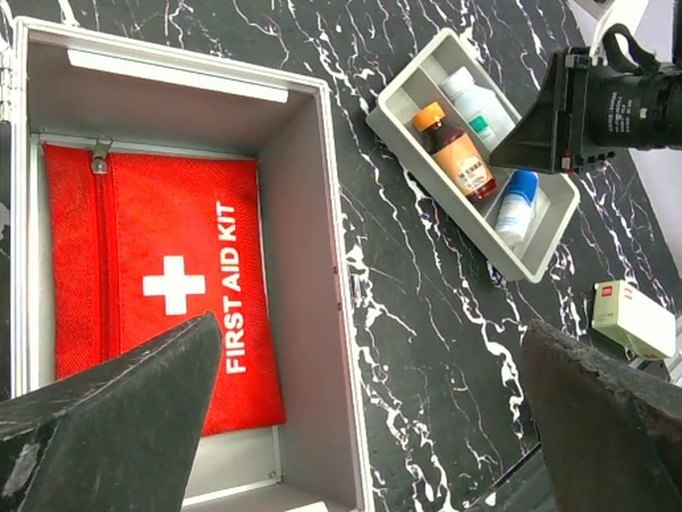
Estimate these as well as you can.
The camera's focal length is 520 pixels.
Estimate how far the white bottle at x=479, y=106 sits to the left or right of the gripper tips.
A) left: 10cm
B) right: 10cm
B)

Distance between end-effector fingertips and the brown bottle at x=455, y=154?
A) 57cm
B) 36cm
C) 22cm
B)

would 64cm of forward travel leave the gripper short of the shallow grey divided tray at x=414, y=87
A) Yes
B) No
B)

Please estimate how far the white bottle at x=479, y=106 lies ahead of the gripper tips along its pointing axis.
A) 210cm
B) 65cm
C) 117cm
D) 36cm
D)

The shallow grey divided tray at x=414, y=87 — left of the gripper or not?
A) Yes
B) No
B)

